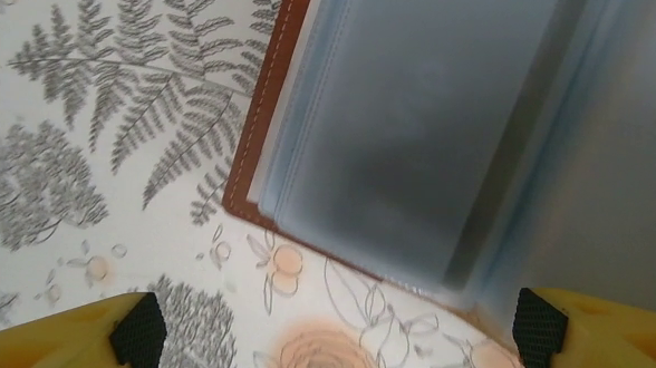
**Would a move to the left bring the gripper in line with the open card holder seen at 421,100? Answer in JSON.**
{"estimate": false}

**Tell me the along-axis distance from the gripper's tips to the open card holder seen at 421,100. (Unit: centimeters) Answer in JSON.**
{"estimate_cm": 4.1}

